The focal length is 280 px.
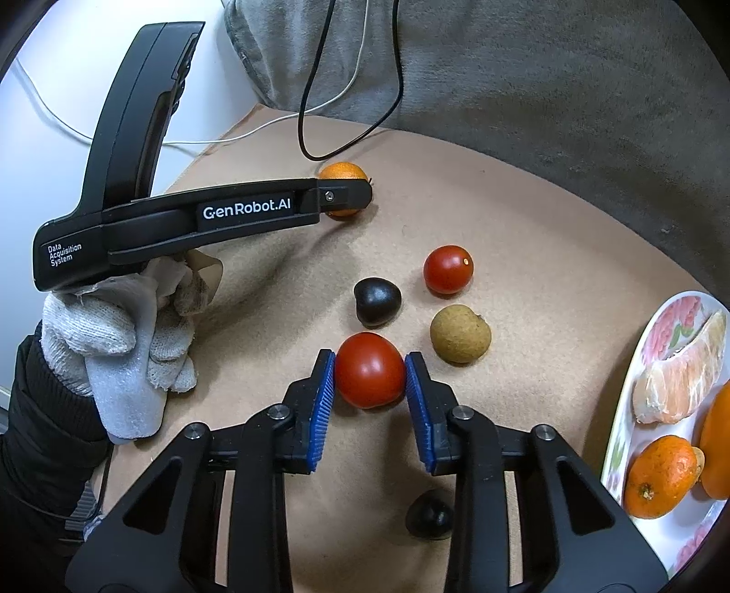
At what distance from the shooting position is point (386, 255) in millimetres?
160

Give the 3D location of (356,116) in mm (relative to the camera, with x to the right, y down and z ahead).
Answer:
(-10, -173, 245)

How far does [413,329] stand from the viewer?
13.6 centimetres

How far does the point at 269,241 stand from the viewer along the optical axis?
18.6 centimetres

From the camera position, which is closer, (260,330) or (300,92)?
(260,330)

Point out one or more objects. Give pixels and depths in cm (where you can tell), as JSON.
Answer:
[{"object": "large red tomato", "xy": [369, 370], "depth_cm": 10.6}, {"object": "brown kiwi-like fruit", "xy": [460, 334], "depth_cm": 10.9}, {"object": "smaller red tomato", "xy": [447, 269], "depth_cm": 12.8}, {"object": "flowered plate", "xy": [615, 447]}, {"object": "dark fruit", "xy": [377, 300], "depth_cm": 13.1}]

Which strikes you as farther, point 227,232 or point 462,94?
point 462,94

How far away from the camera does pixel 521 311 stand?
12.7 cm

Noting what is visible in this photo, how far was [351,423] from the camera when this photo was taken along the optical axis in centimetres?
11.9

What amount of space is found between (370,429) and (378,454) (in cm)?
1.2

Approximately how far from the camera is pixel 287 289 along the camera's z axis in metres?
0.163

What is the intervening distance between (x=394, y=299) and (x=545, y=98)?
157mm

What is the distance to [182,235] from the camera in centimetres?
7.4

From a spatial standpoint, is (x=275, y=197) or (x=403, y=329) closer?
(x=275, y=197)

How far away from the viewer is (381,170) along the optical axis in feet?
0.653

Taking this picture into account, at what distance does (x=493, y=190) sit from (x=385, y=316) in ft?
0.381

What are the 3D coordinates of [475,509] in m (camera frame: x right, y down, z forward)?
(0.022, 0.045, 0.041)

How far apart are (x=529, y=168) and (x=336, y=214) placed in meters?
0.147
